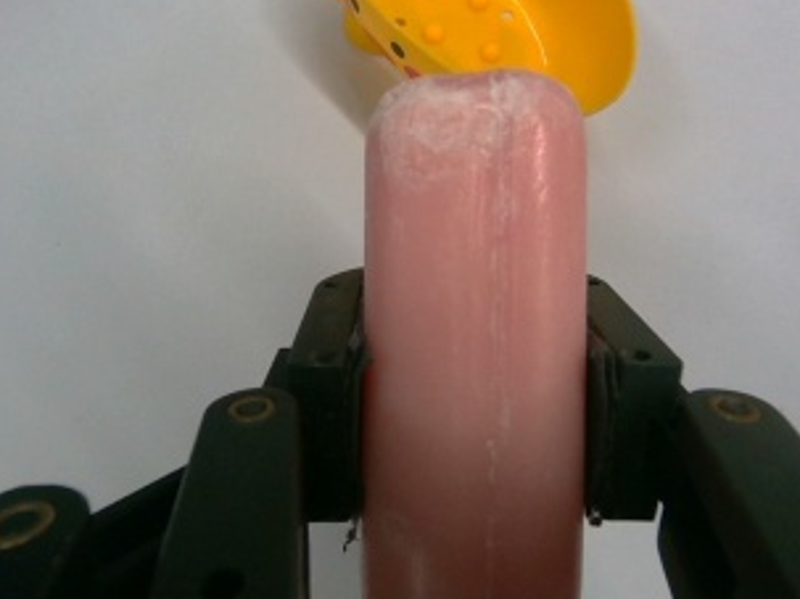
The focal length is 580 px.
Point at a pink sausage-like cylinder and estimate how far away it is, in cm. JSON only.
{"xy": [473, 394], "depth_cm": 7.1}
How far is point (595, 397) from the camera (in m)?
0.07
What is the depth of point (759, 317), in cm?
20.3
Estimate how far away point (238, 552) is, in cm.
4.9
